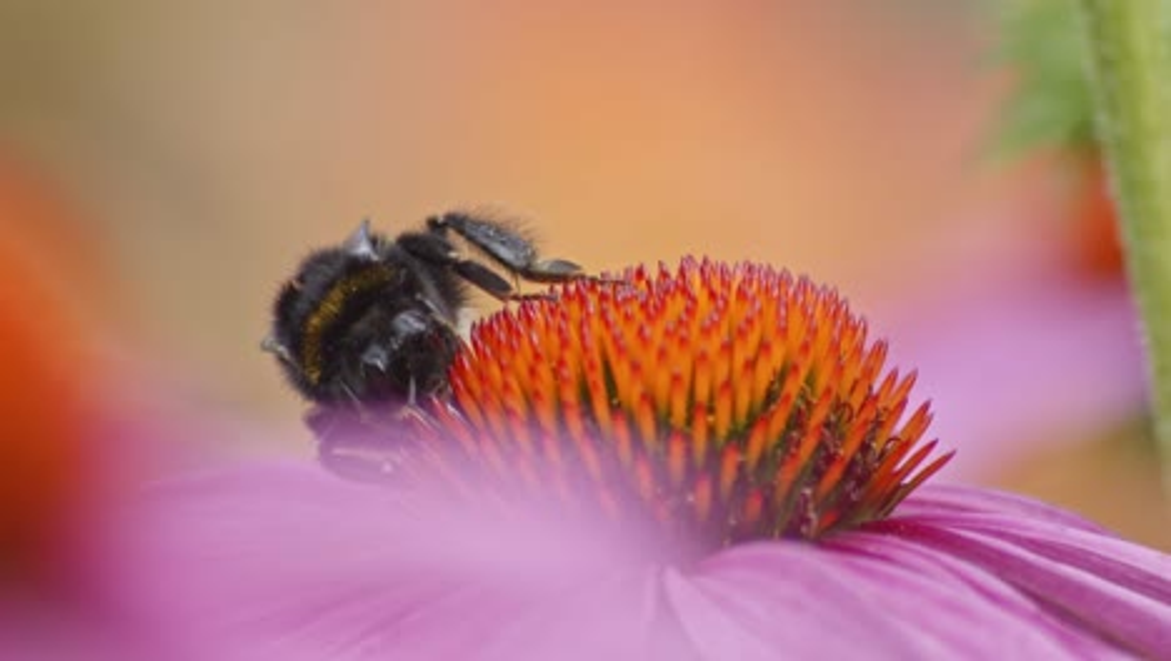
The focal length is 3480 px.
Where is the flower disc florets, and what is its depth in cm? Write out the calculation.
Pixel: (696, 401)
Edges: (451, 371), (947, 456)
Span in the image = √((947 - 451)² + (456 - 371)²) = 503 px
Physical span ≈ 2.8 cm
Distance from the camera = focal length · physical span / span in the image = 3480 · 2.8 / 503 = 19.4 cm
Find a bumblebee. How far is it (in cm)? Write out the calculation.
Pixel: (394, 309)
Edges: (281, 364), (529, 241)
Span in the image = √((529 - 281)² + (364 - 241)²) = 277 px
Physical span ≈ 1.7 cm
Distance from the camera = focal length · physical span / span in the image = 3480 · 1.7 / 277 = 21.4 cm
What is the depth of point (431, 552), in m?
0.188
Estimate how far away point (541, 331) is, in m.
0.201
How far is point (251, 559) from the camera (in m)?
0.194
